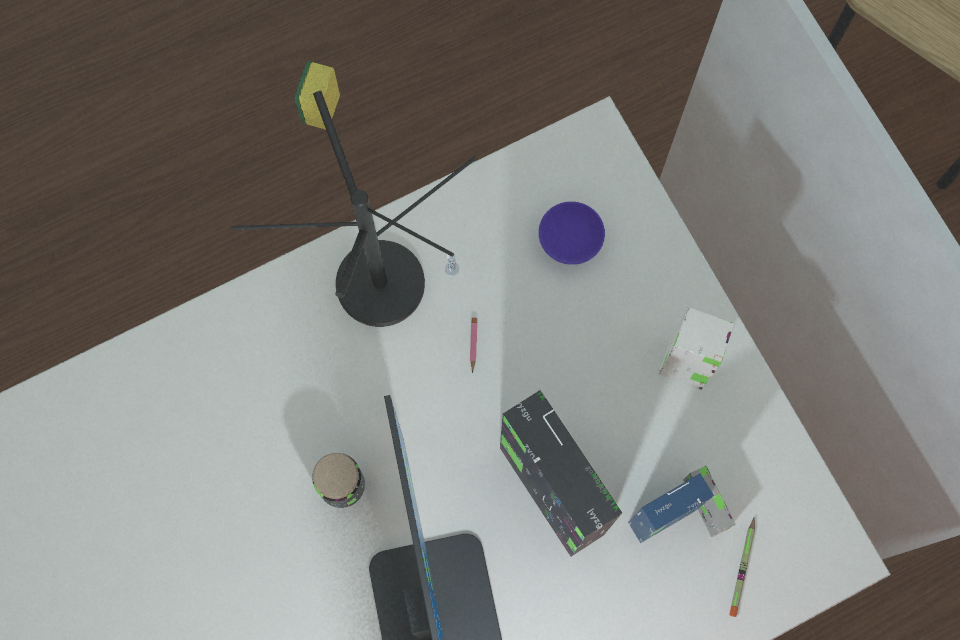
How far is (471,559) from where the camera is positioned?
6.678 ft

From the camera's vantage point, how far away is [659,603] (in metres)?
2.029

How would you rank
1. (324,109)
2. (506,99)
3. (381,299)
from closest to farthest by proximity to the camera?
1. (324,109)
2. (381,299)
3. (506,99)

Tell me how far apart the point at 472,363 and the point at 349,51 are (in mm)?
1390

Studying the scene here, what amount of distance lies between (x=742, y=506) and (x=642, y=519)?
21.5 cm

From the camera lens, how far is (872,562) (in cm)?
204.4

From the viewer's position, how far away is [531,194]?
2.191 metres

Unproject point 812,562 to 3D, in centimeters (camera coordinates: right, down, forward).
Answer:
(49.0, 35.7, 204.4)

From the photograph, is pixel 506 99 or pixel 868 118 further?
pixel 506 99

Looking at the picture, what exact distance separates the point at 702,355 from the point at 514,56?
4.963 feet

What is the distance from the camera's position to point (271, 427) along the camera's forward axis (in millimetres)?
2096

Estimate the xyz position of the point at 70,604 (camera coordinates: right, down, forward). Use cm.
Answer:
(-59.9, 41.6, 202.8)

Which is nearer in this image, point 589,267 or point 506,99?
point 589,267

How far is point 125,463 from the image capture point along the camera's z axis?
2081 millimetres

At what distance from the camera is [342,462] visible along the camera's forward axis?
1.981 m

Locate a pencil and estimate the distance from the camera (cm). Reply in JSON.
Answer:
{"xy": [473, 342], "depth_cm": 212.0}

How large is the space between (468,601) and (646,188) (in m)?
0.700

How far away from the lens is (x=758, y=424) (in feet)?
6.880
